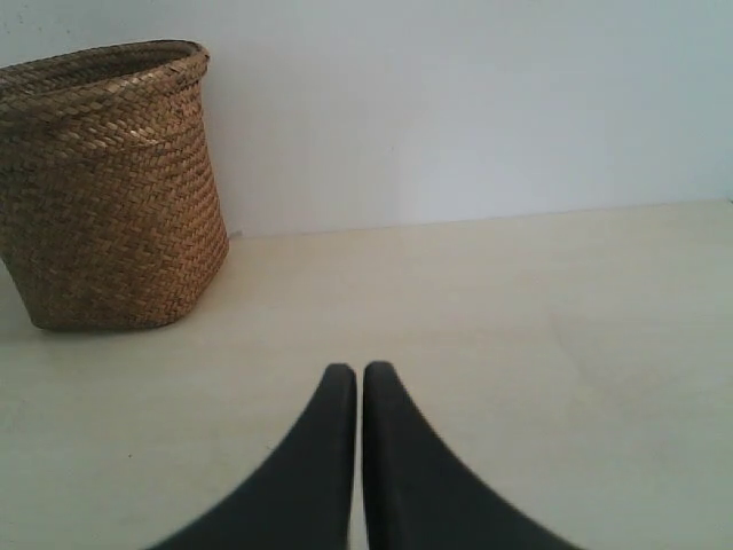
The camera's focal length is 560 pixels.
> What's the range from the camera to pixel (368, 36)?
About 566 millimeters
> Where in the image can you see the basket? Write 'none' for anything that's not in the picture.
(109, 185)
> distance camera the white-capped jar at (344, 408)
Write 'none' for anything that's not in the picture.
none
